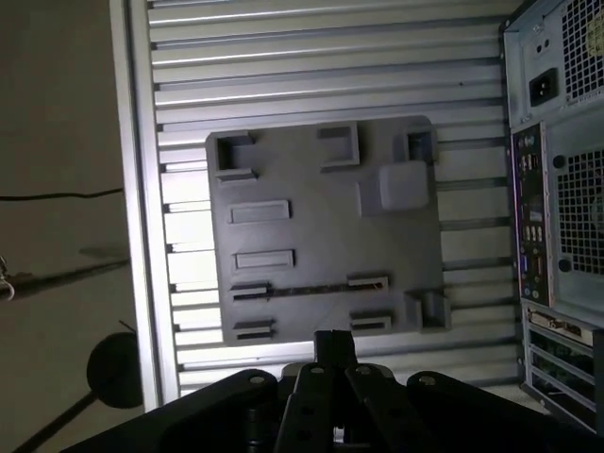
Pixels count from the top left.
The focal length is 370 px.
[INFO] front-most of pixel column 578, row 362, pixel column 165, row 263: pixel column 578, row 362
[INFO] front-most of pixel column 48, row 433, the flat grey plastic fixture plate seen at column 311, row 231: the flat grey plastic fixture plate seen at column 311, row 231
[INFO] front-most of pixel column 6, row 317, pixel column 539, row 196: pixel column 539, row 196
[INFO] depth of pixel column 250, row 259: 14 in
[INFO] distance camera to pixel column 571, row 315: 11 in
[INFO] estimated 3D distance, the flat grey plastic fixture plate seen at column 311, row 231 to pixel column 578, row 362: 9 in
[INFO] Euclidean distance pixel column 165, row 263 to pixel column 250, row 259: 3 in
